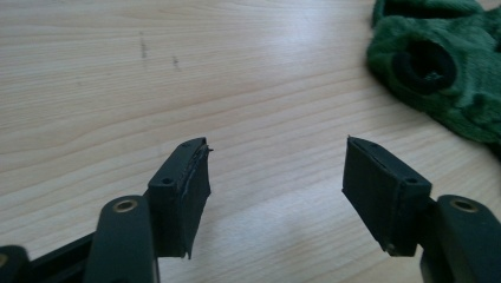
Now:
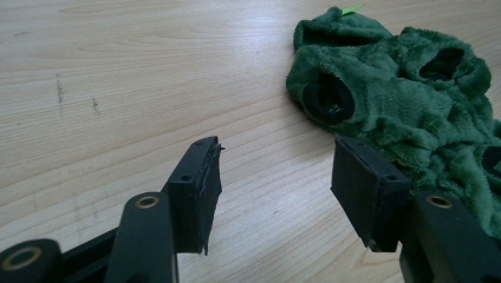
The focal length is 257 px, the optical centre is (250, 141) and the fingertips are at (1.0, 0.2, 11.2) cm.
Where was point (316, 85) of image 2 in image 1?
[406, 53]
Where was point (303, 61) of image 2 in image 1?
[387, 32]
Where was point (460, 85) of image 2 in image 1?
out of view
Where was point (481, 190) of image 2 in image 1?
out of view
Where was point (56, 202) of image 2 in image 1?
[142, 147]
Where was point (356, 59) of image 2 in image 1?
[447, 32]
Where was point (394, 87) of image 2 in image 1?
[499, 59]
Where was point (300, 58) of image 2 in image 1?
[383, 29]
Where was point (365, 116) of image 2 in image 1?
[463, 89]
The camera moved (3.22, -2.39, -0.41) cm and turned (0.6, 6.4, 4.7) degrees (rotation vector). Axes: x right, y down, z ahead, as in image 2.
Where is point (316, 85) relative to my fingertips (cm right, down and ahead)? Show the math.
In image 1: (406, 53)
Lens distortion: small
Without the rotation = (406, 53) rotated by (-0.6, -6.4, -4.7) degrees = (362, 50)
Shift in x = 362 - 316 = 46 px
Pixels from centre = 362 - 250 = 112 px
Depth = (focal length * move right - pixels from centre * move ahead) / shift = (257 * 3.22 - 112 * (-0.41)) / 46 = (827.54 - (-45.92)) / 46 = 873.46 / 46 = 19.0 cm
Right of the camera = (x - centre x) * depth / focal length = (316 - 250) * 19.0 / 257 = 4.9 cm
Down from the camera = (y - centre y) * depth / focal length = (85 - 141) * 19.0 / 257 = -4.1 cm
From the fingertips = (right, down, depth) - fingertips = (4.9, -4.1, 19.0) - (1.0, 0.2, 11.2) = (3.9, -4.3, 7.8) cm
If I closed now, would that point be between the fingertips? no
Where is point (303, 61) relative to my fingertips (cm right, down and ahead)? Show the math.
In image 1: (387, 32)
Lens distortion: small
Without the rotation = (387, 32) rotated by (-0.6, -6.4, -4.7) degrees = (343, 31)
Shift in x = 343 - 303 = 40 px
Pixels from centre = 343 - 250 = 93 px
Depth = (focal length * move right - pixels from centre * move ahead) / shift = (257 * 3.22 - 93 * (-0.41)) / 40 = (827.54 - (-38.13)) / 40 = 865.67 / 40 = 21.6 cm
Right of the camera = (x - centre x) * depth / focal length = (303 - 250) * 21.6 / 257 = 4.5 cm
Down from the camera = (y - centre y) * depth / focal length = (61 - 141) * 21.6 / 257 = -6.7 cm
From the fingertips = (right, down, depth) - fingertips = (4.5, -6.7, 21.6) - (1.0, 0.2, 11.2) = (3.5, -6.9, 10.4) cm
If I closed now, would that point be between the fingertips? no
